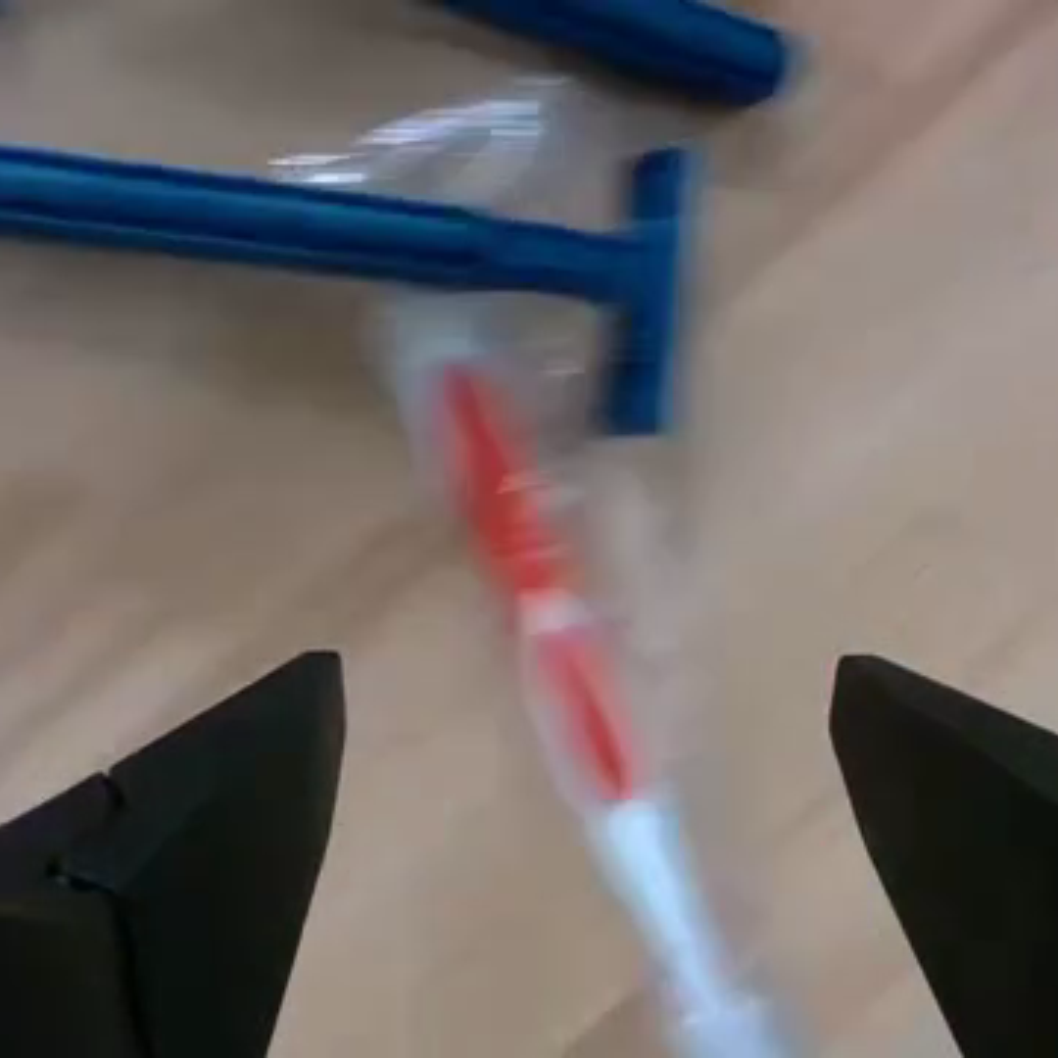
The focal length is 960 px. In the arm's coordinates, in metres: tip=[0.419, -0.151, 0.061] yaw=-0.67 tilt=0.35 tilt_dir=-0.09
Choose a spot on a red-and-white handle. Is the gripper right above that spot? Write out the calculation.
Red-and-white handle: pixel (551, 636)
Where the gripper would land: (481, 616)
Offset right in the picture ≈ 0.010 m
Offset up in the picture ≈ -0.003 m
Picture right, in the arm's axes = (cos(yaw), sin(yaw)) = (cos(-0.67), sin(-0.67)) = (0.784, -0.621)
Picture up, in the arm's axes = (-sin(yaw), cos(yaw)) = (0.621, 0.784)
Move = offset right * picture right + offset up * picture up = 0.010 * (0.784, -0.621) + (-0.003) * (0.621, 0.784) = (0.006, -0.009) m
Goal = tip + move = (0.419, -0.151) + (0.006, -0.009) = (0.425, -0.160) m
Length of the move = sqrt(0.006^2 + (-0.009)^2) = 0.011 m
Lined up (within 0.02 m)? 0.011 < 0.02, so yes
